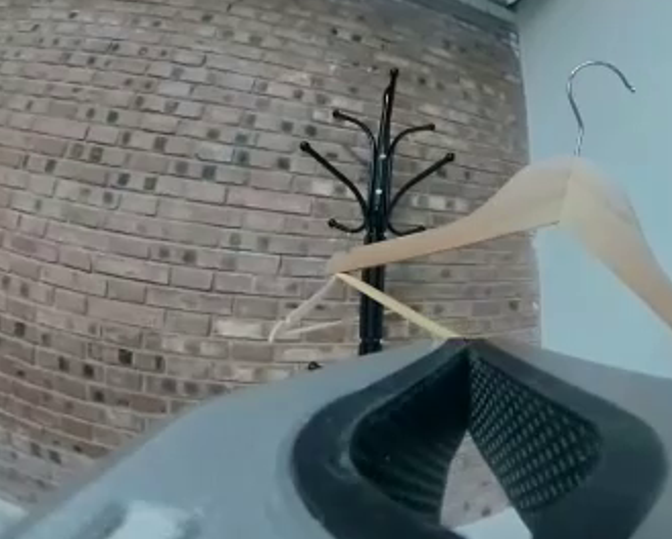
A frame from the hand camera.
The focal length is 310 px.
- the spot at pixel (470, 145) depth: 0.959 m
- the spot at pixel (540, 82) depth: 0.908 m
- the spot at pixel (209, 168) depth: 0.870 m
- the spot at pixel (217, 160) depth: 0.873 m
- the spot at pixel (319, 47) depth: 0.907 m
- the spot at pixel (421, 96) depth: 0.944 m
